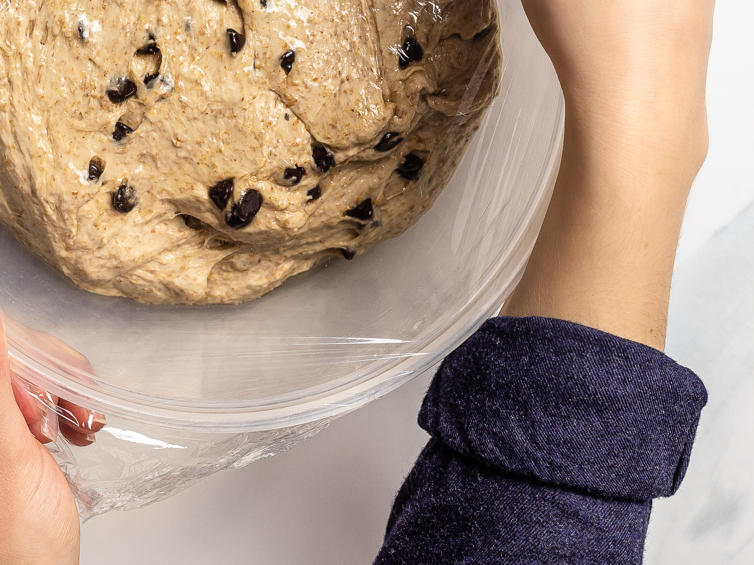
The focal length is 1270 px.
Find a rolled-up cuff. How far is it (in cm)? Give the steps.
Pixel: (568, 409)
Opposite edges: (433, 382), (693, 434)
Apparent span = √((693 − 433)² + (434 − 382)²) = 265 px
Real span ≈ 8.9 cm
Distance from the camera = focal length × real span ÷ apparent span = 1270 × 8.9 ÷ 265 = 42.7 cm
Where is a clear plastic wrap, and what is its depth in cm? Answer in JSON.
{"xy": [321, 310], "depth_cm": 49.9}
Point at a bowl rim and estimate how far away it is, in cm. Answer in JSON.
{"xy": [17, 337], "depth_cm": 45.8}
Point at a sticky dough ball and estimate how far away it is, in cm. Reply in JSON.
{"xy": [209, 39], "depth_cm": 45.1}
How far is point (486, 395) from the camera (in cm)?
42.9
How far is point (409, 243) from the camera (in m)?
0.51
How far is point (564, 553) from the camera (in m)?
0.42
